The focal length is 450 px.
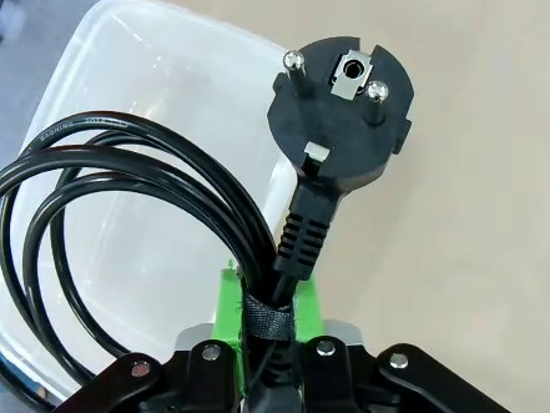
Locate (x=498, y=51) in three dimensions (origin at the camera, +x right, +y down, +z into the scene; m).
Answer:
(0.215, -0.145, 0.379)

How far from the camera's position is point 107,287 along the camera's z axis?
1.411ft

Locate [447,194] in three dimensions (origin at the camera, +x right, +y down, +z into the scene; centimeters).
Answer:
(15.6, -1.0, 39.2)

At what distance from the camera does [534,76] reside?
14.70 inches

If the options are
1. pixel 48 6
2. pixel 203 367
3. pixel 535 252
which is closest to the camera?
pixel 203 367

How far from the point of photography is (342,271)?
16.10 inches

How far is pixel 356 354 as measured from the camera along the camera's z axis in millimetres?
111

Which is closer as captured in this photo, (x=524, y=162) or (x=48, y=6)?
(x=524, y=162)

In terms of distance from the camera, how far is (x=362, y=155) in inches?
4.32

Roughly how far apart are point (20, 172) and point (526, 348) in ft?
1.438

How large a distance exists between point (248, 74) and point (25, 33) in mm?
1572

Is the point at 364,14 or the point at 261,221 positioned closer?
the point at 261,221

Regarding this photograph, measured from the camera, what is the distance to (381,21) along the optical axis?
1.304 ft

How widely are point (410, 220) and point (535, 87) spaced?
17.9 cm

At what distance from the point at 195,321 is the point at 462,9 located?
398 millimetres

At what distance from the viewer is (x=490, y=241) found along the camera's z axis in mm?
385

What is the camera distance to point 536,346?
14.89 inches
